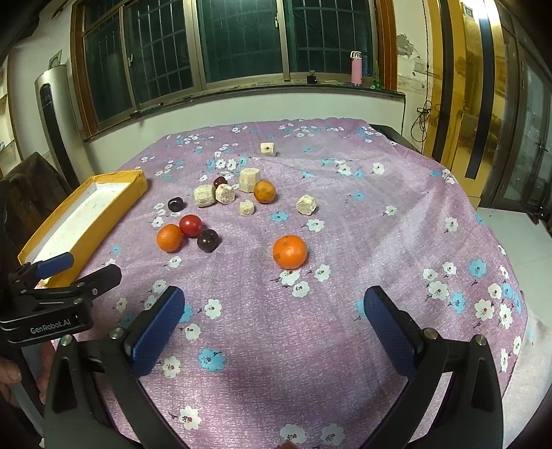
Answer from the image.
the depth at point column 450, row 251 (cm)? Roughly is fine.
18
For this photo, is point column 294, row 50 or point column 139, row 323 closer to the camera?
point column 139, row 323
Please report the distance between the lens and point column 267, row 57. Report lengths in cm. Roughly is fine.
106
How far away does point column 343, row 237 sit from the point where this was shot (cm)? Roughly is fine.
24
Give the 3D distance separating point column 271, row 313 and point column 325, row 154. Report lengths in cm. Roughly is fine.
34
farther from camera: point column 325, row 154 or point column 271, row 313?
point column 325, row 154
